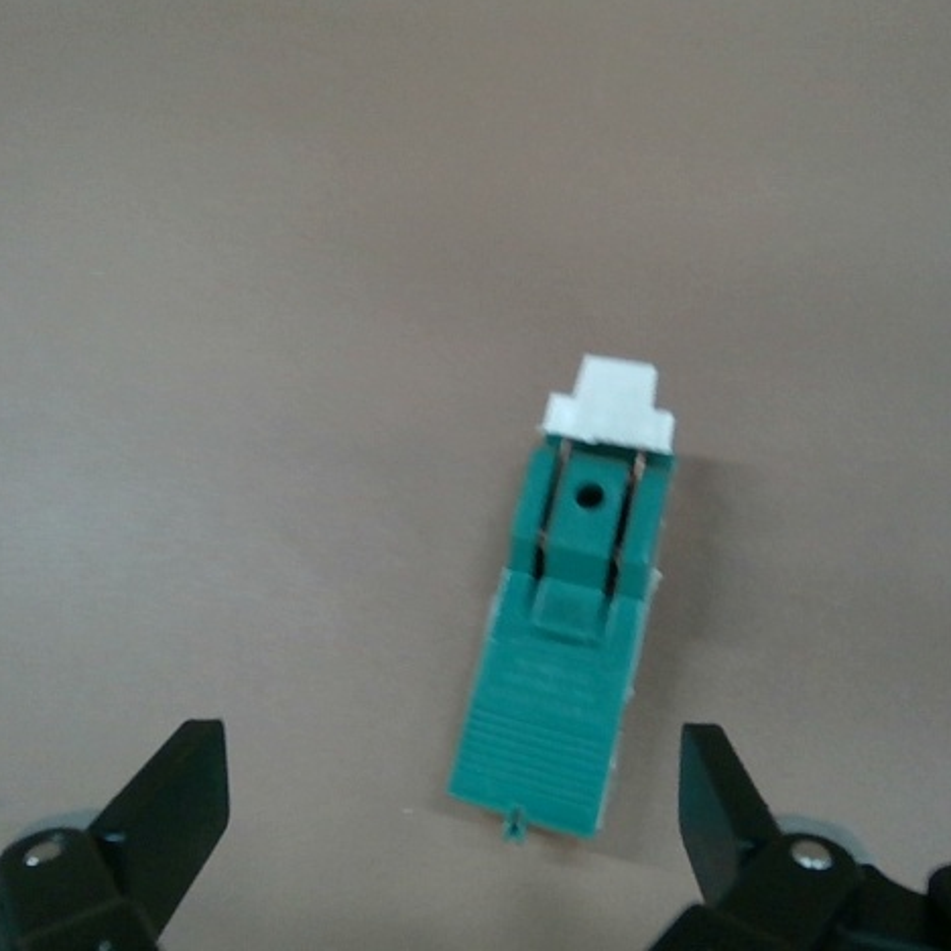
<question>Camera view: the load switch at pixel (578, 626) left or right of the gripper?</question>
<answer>Hmm, right.</answer>
